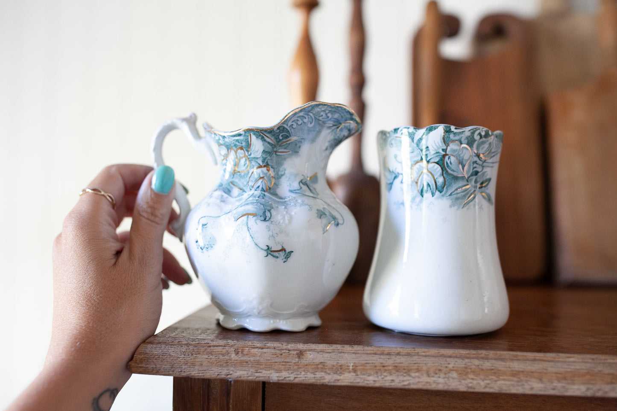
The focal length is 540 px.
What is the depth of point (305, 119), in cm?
27.9
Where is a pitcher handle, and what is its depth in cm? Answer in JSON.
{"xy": [159, 161], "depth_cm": 30.9}
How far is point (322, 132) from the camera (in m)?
0.289
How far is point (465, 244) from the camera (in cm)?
27.3
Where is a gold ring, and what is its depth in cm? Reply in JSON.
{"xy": [100, 193], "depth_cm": 30.1}
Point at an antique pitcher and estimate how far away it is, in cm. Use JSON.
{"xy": [270, 218], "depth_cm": 26.6}
